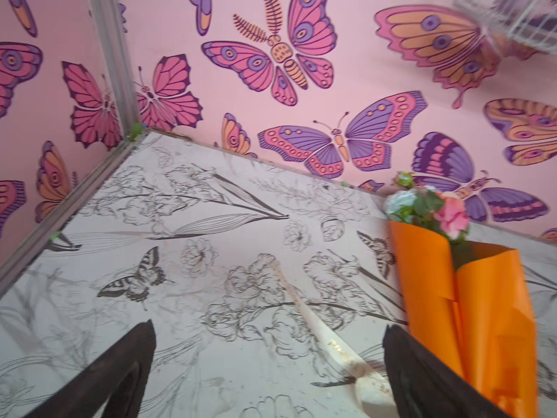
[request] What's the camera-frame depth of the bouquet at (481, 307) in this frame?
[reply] 0.304 metres
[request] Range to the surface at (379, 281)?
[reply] 0.417 metres
